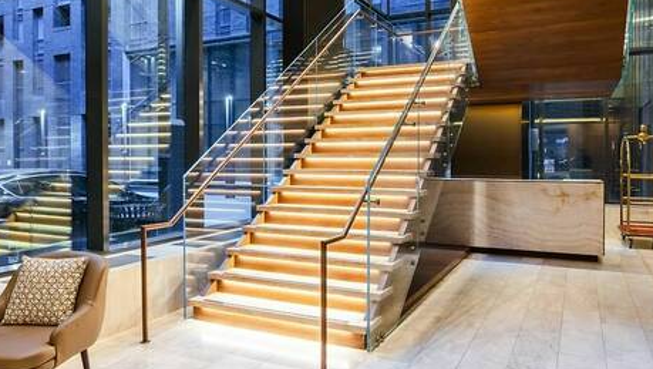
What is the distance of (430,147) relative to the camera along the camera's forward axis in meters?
5.99

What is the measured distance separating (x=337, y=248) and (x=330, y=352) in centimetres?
124

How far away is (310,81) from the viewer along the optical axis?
24.3 feet

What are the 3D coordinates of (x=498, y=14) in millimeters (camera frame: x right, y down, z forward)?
(2157, -2123, 6421)

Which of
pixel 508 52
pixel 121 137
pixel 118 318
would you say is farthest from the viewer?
pixel 508 52

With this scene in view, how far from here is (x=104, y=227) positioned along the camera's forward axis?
17.6ft

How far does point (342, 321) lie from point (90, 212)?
9.29 feet

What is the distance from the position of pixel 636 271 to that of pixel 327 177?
4.30 meters

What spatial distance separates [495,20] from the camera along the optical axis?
21.5 ft

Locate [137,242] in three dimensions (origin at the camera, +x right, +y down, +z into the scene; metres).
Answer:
(-2.10, 0.64, 5.93)

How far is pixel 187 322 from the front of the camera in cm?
493

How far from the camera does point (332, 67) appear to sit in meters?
7.90

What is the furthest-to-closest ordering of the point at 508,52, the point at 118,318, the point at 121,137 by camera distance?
the point at 508,52
the point at 121,137
the point at 118,318

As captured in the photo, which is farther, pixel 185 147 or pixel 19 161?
pixel 185 147

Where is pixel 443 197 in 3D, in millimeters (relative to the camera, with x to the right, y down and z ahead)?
(1798, 184, 8080)

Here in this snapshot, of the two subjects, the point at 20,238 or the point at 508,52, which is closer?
the point at 20,238

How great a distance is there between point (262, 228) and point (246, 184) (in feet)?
2.12

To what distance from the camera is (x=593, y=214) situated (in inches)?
289

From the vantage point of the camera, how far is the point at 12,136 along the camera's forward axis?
460cm

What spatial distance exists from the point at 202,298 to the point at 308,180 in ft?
6.54

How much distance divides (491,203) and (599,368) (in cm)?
426

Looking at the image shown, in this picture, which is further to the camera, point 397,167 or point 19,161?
point 397,167

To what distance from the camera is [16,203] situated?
15.6ft
